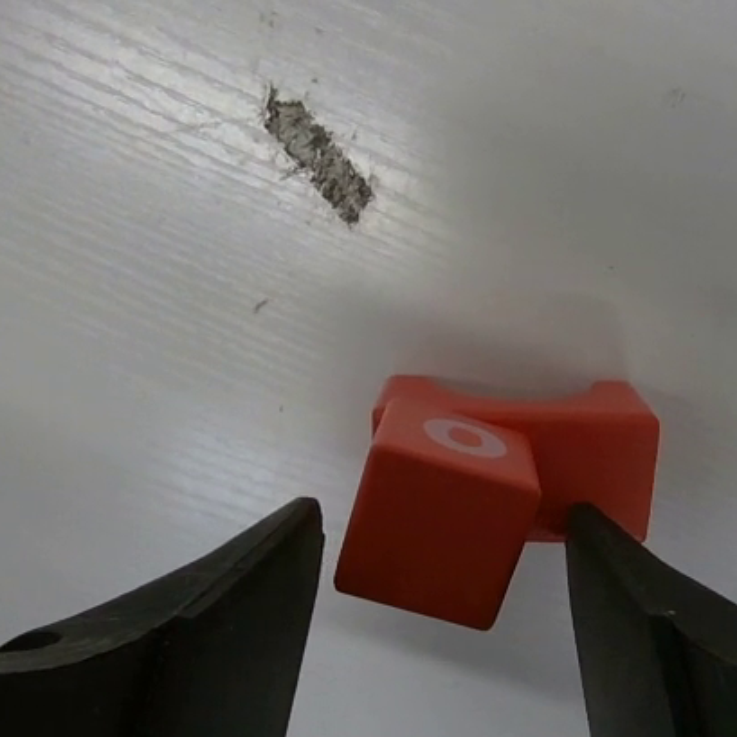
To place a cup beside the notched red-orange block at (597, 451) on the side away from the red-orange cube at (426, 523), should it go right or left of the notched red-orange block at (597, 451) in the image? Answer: right
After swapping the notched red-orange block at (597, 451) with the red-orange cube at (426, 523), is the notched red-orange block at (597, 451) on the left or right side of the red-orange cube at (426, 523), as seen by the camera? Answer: left
